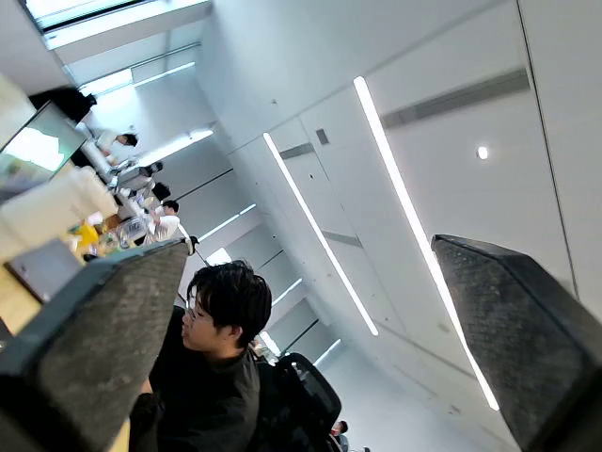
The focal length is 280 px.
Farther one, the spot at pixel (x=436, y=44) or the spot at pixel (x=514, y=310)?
The spot at pixel (x=436, y=44)
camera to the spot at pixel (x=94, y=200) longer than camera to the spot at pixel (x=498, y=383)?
Yes
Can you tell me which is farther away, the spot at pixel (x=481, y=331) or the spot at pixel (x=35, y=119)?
The spot at pixel (x=35, y=119)
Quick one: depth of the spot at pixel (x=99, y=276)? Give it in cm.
Roughly 6.1 cm
